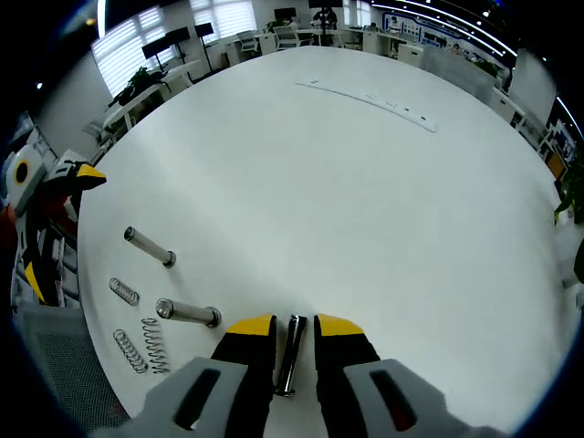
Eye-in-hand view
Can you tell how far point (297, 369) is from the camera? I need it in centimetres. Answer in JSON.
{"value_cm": 10.9}
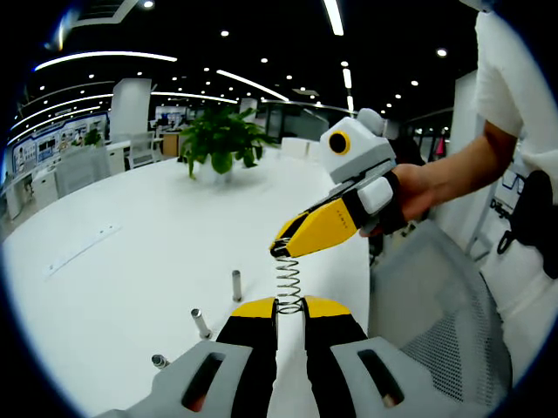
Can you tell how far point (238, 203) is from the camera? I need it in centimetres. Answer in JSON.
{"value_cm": 56.7}
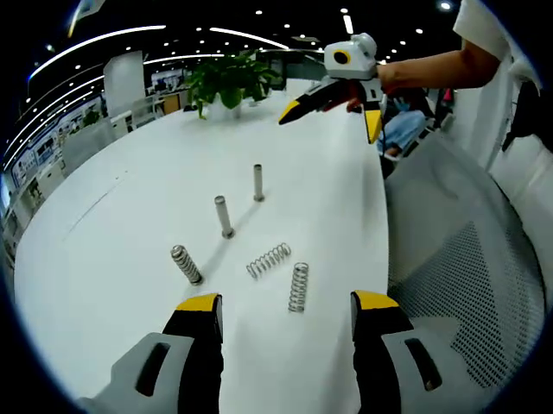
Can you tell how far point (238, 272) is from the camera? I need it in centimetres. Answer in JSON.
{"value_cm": 19.2}
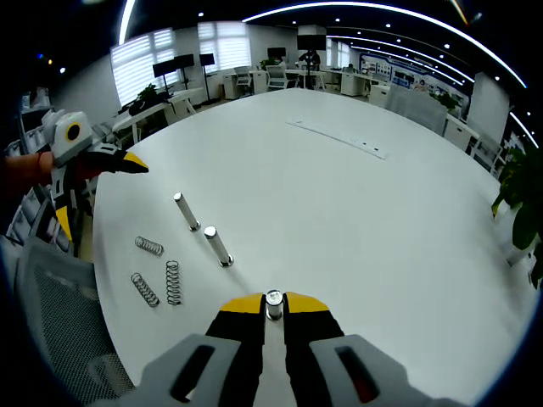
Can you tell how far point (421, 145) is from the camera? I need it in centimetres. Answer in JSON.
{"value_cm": 41.8}
